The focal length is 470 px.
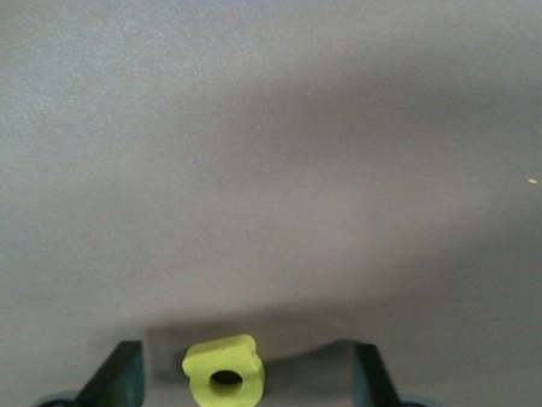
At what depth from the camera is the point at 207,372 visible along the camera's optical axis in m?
0.152

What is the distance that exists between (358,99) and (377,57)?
1.3 cm

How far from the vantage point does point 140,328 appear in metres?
0.159

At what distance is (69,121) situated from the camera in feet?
0.474

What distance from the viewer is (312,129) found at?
13.9cm

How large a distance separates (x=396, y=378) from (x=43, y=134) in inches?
5.48

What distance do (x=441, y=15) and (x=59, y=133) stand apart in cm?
11.9

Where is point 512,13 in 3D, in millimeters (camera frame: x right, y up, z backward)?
(68, 53, -127)

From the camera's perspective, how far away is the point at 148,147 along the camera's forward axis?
144 millimetres

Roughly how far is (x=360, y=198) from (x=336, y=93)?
0.107ft

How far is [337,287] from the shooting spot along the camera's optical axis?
0.493ft

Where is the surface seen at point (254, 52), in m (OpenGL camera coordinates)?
(-0.005, 0.044, -0.135)

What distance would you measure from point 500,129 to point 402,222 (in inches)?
1.56

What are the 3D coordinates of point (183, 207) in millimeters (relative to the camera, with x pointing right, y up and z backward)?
(-27, -1, -148)

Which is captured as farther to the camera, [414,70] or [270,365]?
[270,365]

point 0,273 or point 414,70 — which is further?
point 0,273

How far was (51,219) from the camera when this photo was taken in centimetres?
15.3

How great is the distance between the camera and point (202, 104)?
0.459 feet

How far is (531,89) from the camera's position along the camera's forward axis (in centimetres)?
13.1

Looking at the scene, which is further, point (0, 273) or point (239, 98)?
point (0, 273)

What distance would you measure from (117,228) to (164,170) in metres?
0.025
